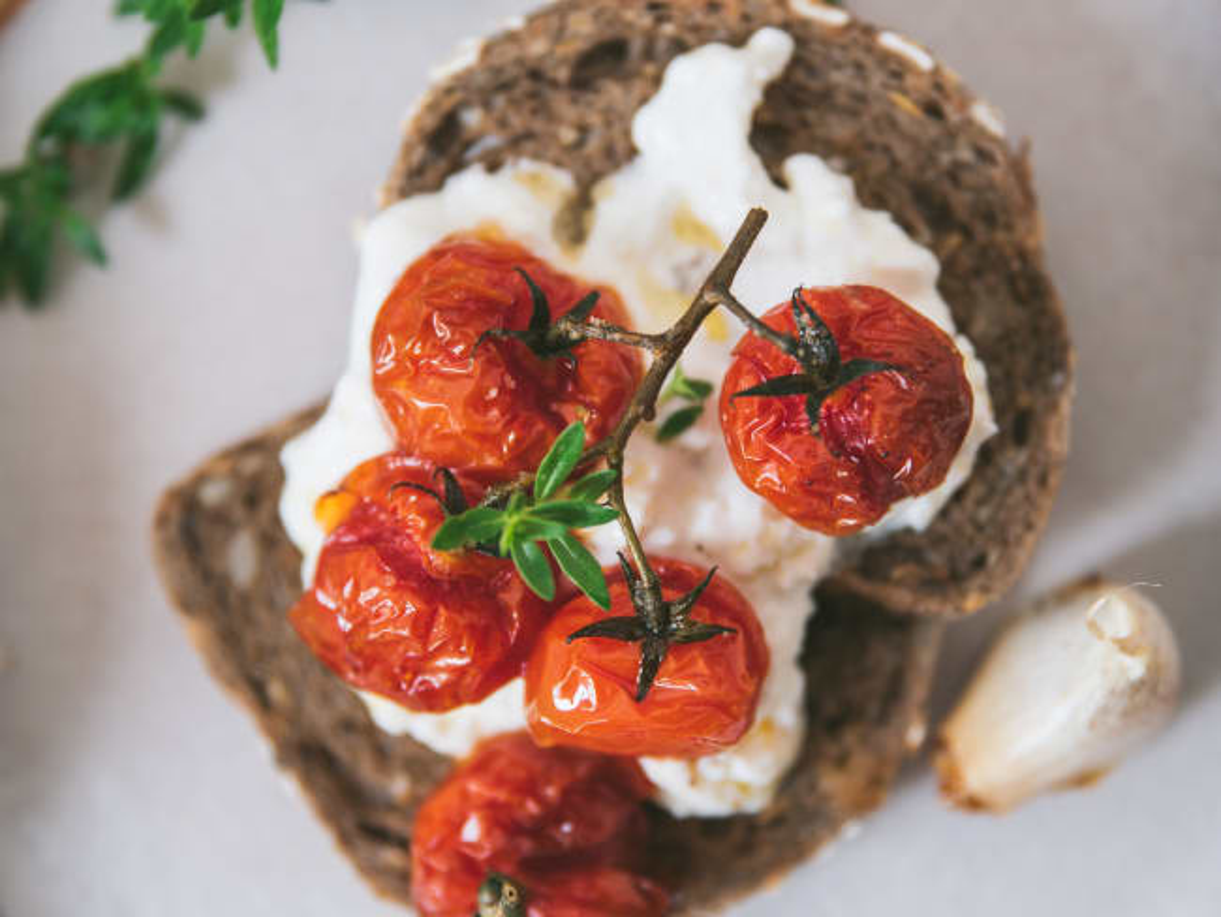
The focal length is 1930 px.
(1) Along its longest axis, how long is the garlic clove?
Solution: 3.7 centimetres
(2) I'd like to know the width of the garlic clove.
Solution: 2.2 centimetres
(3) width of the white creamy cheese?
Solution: 7.4 centimetres
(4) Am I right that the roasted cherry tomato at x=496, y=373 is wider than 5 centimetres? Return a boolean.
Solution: false
